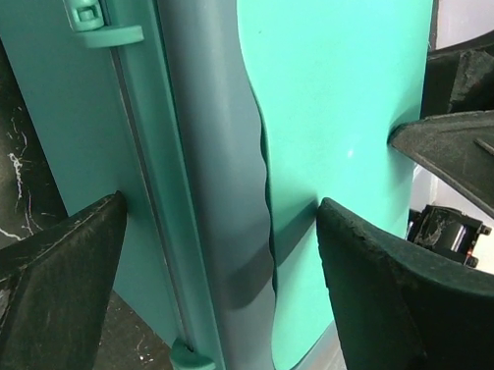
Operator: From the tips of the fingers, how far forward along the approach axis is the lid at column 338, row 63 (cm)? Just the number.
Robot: 2.4
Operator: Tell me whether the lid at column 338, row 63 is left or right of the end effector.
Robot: right
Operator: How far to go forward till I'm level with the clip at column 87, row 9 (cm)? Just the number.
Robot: 0.6
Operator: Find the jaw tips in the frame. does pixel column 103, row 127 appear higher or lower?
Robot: Higher
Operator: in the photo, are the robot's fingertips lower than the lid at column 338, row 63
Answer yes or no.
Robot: Yes
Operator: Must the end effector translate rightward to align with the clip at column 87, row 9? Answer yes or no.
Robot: No
